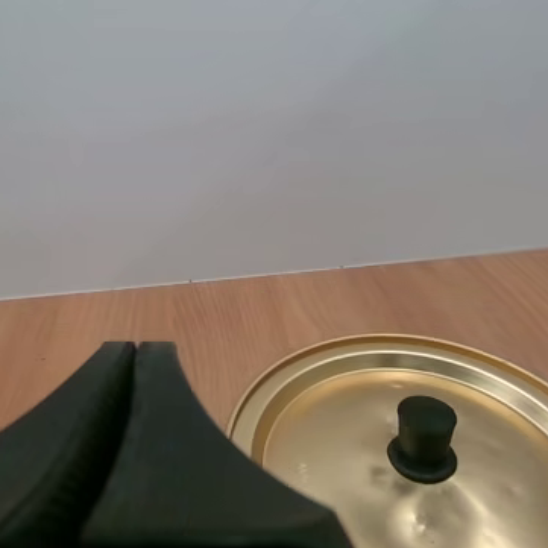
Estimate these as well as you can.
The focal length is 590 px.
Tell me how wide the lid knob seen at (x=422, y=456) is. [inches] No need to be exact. 1 in
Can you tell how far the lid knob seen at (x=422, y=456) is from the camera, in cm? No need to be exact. 23 cm
